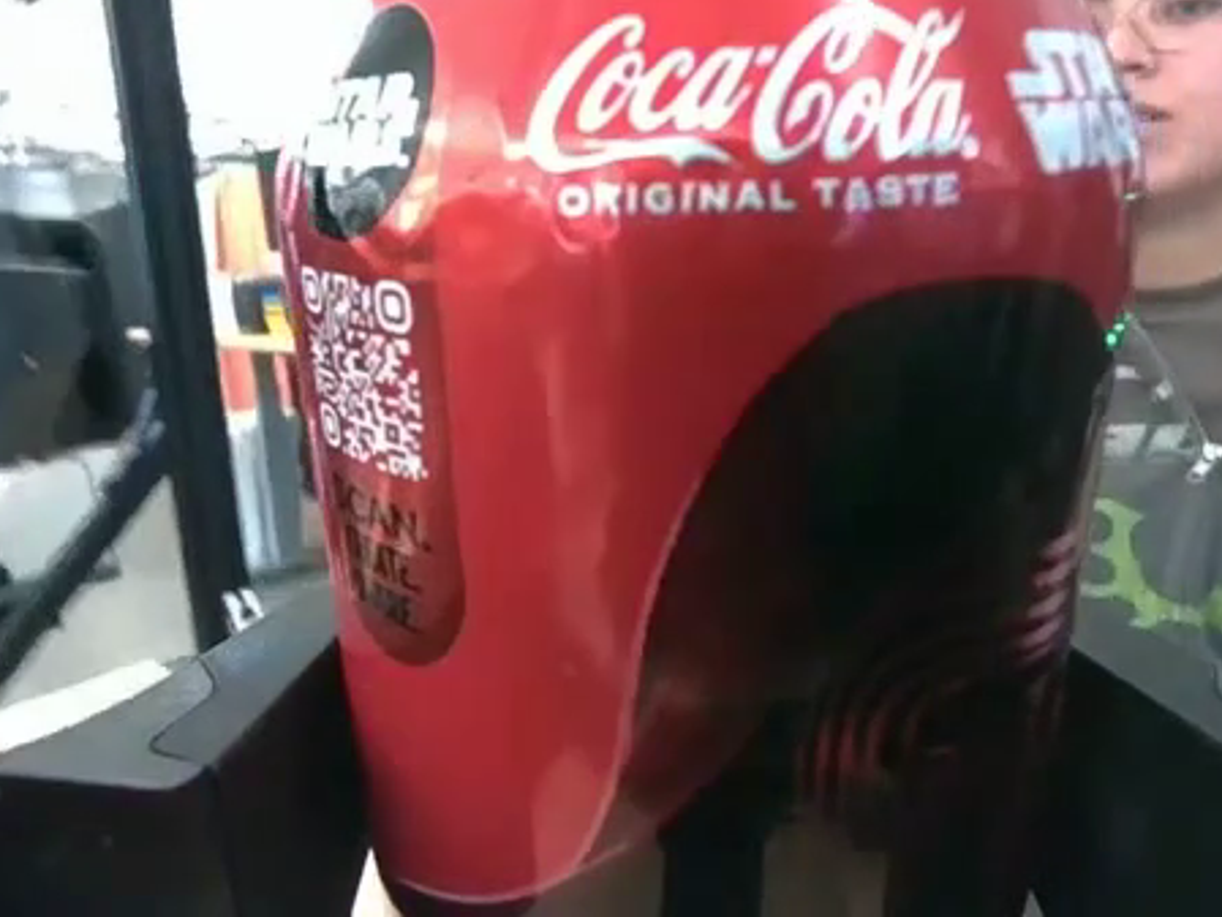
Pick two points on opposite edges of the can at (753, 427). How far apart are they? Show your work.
Real size: about 6.3 cm
Edges: (308, 427), (1098, 427)
Size in the image = 1098 - 308 = 790 px
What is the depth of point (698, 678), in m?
0.068
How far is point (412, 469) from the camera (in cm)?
6.7
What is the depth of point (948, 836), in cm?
7.5
